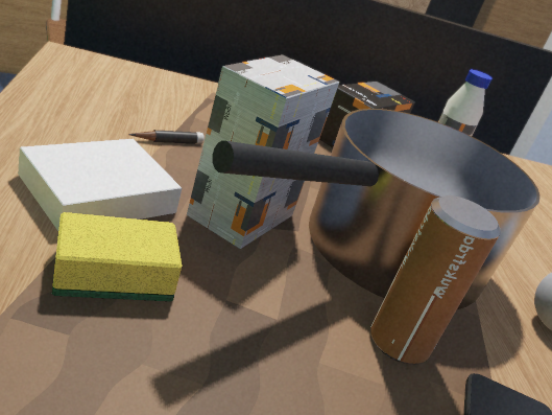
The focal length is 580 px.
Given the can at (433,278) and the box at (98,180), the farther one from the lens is the box.
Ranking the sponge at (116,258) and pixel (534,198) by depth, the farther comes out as pixel (534,198).
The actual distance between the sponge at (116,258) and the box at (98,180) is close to twelve centimetres.
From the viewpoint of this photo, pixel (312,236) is fifty-nine centimetres away.
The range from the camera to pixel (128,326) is forty-two centimetres.
